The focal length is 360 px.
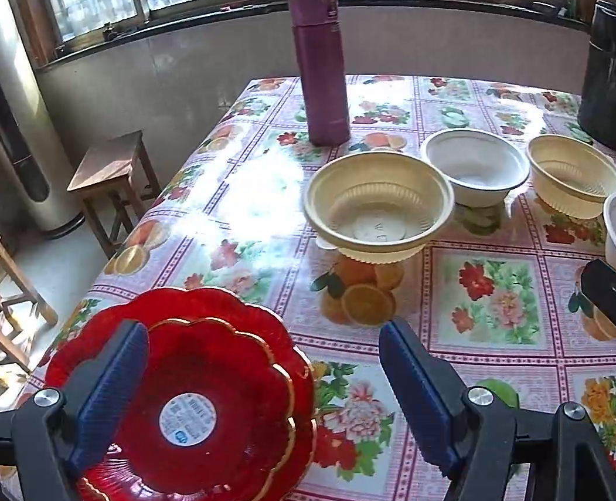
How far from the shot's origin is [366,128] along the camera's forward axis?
1.730ft

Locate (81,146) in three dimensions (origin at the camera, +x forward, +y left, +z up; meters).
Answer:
(1.688, 1.264, 0.574)

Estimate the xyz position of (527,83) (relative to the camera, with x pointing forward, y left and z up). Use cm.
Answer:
(109.3, -86.6, 60.9)

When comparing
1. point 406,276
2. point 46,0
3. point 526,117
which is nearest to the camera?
point 406,276

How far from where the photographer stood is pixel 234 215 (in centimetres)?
40.4

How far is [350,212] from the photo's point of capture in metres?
0.383

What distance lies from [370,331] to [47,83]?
81.09 inches

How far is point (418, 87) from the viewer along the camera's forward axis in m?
0.620

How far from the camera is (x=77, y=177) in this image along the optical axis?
3.707 feet

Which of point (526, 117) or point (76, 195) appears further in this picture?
point (76, 195)

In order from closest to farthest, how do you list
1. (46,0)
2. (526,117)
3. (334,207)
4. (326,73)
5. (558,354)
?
(558,354)
(334,207)
(326,73)
(526,117)
(46,0)

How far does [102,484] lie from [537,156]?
55.0 centimetres

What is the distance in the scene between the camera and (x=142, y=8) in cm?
121.9

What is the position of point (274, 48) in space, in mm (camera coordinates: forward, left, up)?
(1226, 111, 766)

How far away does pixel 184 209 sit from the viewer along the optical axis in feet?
1.330

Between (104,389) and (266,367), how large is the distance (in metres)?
0.172

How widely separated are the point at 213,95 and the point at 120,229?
30.39 inches

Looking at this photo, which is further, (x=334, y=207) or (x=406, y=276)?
(x=334, y=207)

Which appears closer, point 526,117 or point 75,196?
point 526,117

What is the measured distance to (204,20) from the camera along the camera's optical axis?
46.17 inches

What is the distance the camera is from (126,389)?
8.9cm

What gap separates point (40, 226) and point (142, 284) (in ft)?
6.006

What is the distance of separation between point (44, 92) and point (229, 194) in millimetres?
1850
